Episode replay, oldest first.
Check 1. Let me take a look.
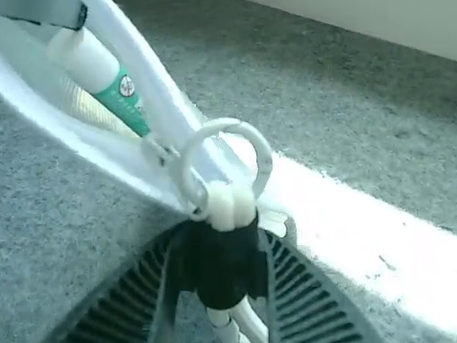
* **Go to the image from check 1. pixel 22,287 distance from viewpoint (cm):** 27.8
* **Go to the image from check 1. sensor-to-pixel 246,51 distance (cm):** 47.0
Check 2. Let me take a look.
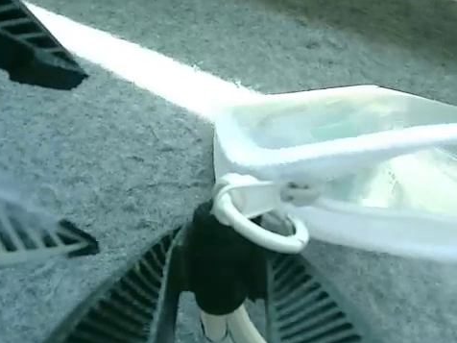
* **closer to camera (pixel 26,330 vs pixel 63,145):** pixel 26,330
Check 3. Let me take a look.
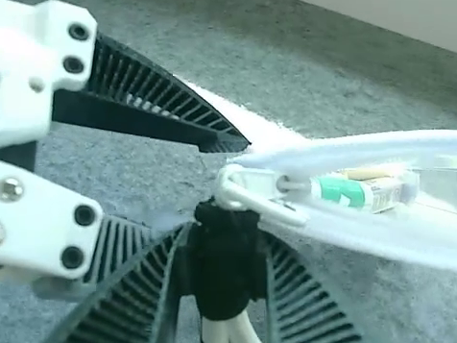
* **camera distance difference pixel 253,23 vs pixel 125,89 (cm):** 34.4
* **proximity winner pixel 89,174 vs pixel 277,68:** pixel 89,174
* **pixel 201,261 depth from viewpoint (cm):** 11.7
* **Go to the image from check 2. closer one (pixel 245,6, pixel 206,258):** pixel 206,258
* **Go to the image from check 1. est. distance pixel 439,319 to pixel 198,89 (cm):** 28.4
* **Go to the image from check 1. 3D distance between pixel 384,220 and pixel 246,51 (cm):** 25.4
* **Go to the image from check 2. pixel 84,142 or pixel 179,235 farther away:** pixel 84,142
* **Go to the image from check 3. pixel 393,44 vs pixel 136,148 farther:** pixel 393,44
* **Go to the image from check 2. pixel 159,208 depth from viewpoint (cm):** 27.0
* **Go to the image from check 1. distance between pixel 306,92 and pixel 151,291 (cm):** 34.3
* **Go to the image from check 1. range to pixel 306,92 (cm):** 41.3
